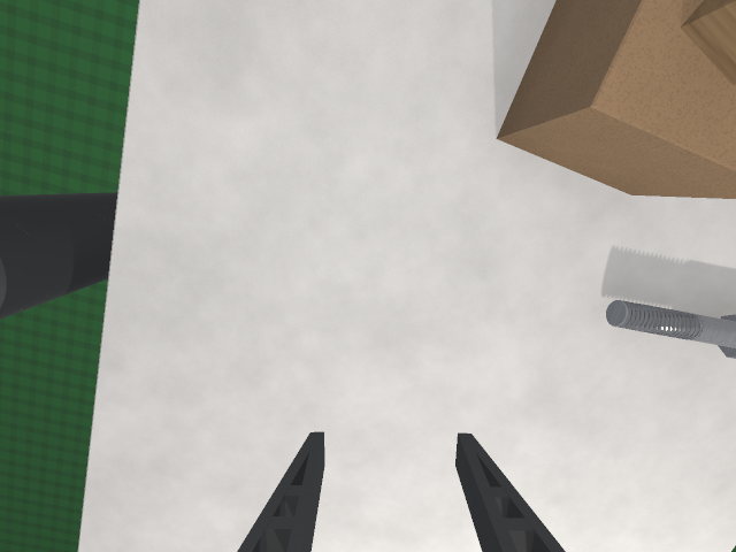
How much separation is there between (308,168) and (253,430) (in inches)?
8.35

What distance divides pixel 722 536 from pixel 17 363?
1555mm

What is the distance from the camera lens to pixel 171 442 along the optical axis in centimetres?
28.6

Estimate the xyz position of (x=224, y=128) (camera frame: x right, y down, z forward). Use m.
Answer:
(-0.093, -0.096, 0.227)

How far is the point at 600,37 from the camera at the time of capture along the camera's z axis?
5.81 inches

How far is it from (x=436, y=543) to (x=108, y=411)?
305mm

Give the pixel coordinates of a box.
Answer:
(628, 100)

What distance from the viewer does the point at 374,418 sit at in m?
0.285

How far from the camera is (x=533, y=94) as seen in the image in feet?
0.647

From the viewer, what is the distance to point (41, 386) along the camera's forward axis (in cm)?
106.5

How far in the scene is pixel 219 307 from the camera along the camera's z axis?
25.8 centimetres

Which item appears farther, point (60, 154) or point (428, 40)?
point (60, 154)

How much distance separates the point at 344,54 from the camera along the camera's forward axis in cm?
21.8

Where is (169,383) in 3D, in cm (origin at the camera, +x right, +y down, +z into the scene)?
(-15.5, 8.4, 27.3)

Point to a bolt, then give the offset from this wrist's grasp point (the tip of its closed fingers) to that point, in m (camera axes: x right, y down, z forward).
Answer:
(675, 324), offset (0.207, -0.026, 0.123)

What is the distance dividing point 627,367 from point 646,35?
243 mm

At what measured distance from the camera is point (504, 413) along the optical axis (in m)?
0.287

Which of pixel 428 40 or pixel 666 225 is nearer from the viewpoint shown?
pixel 428 40

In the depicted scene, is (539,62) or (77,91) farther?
(77,91)
